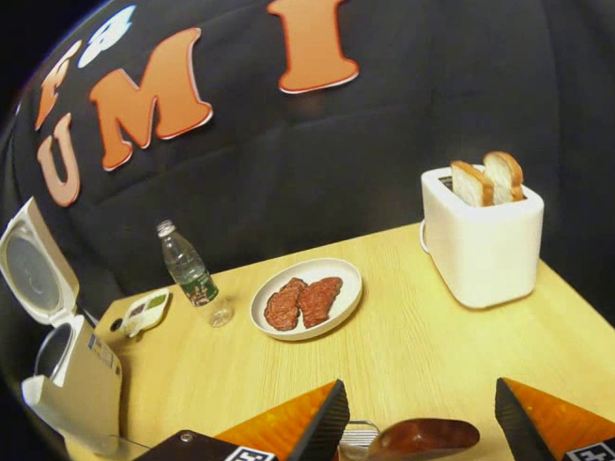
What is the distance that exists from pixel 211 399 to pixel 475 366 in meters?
0.363

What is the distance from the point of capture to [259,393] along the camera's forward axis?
34.7 centimetres

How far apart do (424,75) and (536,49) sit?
31.4cm

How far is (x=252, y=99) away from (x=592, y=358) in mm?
778

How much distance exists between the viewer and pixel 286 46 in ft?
1.823

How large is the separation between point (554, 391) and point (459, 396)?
102 mm

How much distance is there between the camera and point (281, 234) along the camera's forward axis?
0.748m

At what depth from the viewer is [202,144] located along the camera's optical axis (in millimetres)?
659

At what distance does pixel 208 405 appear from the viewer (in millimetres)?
353

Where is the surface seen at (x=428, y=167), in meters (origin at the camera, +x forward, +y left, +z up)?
(0.649, -0.272, 0.172)

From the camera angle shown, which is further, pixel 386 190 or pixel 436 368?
pixel 386 190

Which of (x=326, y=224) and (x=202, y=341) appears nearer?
(x=202, y=341)

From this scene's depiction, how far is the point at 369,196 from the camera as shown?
692mm

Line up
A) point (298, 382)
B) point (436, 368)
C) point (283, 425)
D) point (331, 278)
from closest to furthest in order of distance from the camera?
point (283, 425), point (436, 368), point (298, 382), point (331, 278)

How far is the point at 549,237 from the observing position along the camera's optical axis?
0.656 m

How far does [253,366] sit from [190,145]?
0.549 m

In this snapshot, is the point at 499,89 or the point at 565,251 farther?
the point at 565,251

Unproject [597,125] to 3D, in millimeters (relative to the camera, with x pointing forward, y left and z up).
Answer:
(390, -586, 294)

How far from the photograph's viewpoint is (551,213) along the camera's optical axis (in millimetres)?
628

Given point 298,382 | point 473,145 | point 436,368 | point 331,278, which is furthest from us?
point 473,145

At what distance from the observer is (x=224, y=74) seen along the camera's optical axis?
58.6 cm

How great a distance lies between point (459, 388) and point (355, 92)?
637 millimetres

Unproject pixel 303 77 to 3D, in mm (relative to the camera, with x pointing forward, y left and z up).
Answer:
(587, 39, 372)
